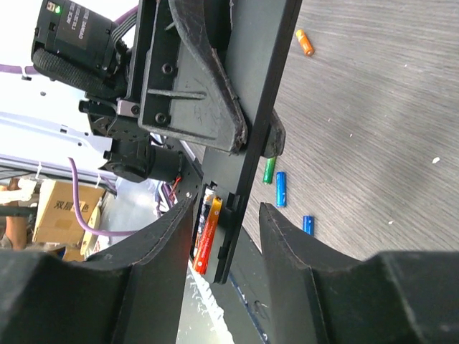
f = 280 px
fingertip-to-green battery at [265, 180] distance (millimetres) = 208
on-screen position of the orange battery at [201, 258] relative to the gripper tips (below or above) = below
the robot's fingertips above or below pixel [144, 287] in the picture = above
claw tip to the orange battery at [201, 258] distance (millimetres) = 30
